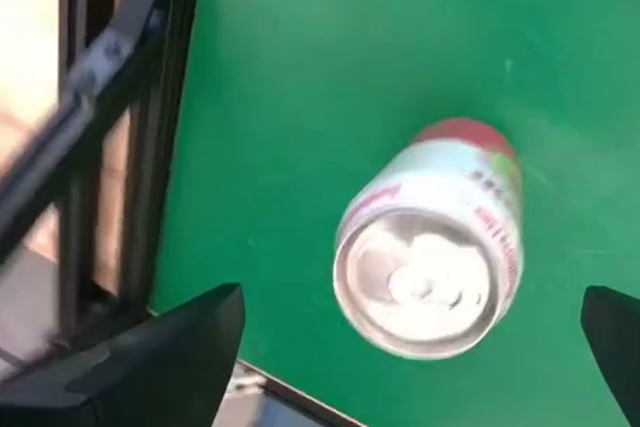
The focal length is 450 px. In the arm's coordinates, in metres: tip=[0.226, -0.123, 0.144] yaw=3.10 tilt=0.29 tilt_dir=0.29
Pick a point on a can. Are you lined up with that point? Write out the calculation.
Can: at (430, 254)
Where the gripper would land: (442, 226)
Error right in the picture ≈ -0.004 m
Error up in the picture ≈ -0.011 m
Picture right, in the arm's axes = (cos(yaw), sin(yaw)) = (cos(3.10), sin(3.10)) = (-0.999, 0.042)
Picture up, in the arm's axes = (-sin(yaw), cos(yaw)) = (-0.042, -0.999)
Move = error right × picture right + error up × picture up = -0.004 × (-0.999, 0.042) + (-0.011) × (-0.042, -0.999) = (0.004, 0.011) m
New position = tip + move = (0.226, -0.123) + (0.004, 0.011) = (0.230, -0.112) m
Distance to move = √(0.004² + 0.011²) = 0.012 m
Lined up (within 0.02 m)? 0.012 < 0.02, so yes
